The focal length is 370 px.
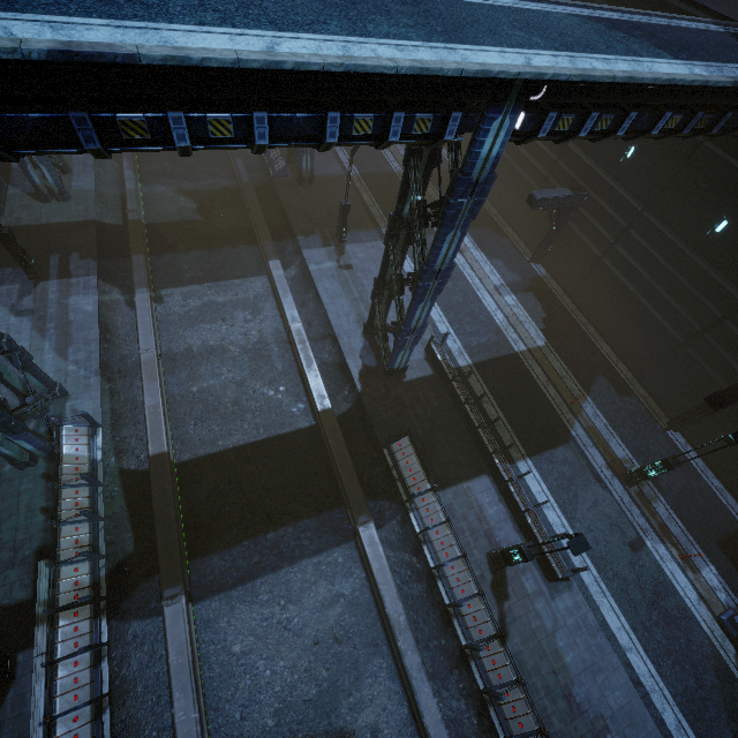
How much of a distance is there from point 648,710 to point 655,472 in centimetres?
808

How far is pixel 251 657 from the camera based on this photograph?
1191 cm

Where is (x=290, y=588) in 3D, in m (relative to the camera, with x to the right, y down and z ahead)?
(-2.80, 7.79, 13.09)

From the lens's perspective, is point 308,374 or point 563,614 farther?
point 308,374

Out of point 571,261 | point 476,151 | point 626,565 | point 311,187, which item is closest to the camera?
point 476,151

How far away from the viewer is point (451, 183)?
9.46 meters

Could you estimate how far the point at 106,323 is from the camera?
1678cm

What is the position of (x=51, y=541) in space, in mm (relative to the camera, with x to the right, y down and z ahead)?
(-9349, 5073, 10859)

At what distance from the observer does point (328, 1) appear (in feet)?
23.5

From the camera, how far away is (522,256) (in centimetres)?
2392

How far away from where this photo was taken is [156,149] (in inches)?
258

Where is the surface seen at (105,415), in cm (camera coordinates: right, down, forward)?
(-1029, 182, 1441)

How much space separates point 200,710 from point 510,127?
1787cm

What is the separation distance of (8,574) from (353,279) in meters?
17.6

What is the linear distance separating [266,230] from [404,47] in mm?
16944

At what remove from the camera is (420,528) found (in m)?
13.7

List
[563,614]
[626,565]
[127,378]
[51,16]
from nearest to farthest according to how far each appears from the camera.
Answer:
1. [51,16]
2. [563,614]
3. [626,565]
4. [127,378]

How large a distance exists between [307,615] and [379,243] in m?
18.9

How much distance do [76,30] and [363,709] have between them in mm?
17105

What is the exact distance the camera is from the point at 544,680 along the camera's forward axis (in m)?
11.9

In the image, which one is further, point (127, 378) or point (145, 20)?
point (127, 378)

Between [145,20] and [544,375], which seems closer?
[145,20]

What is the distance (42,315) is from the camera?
1606cm
